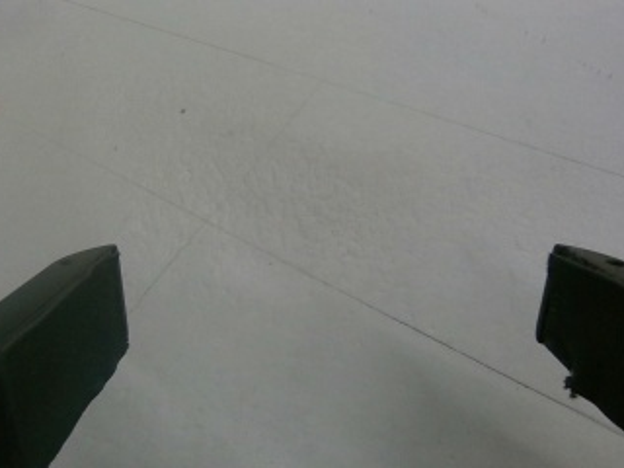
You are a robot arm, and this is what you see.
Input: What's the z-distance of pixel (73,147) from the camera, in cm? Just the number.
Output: 19.4
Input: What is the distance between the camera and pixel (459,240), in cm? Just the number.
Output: 15.6
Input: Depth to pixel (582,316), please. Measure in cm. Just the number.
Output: 8.2
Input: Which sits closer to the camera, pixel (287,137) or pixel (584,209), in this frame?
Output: pixel (584,209)
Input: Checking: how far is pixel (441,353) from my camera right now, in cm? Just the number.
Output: 13.6
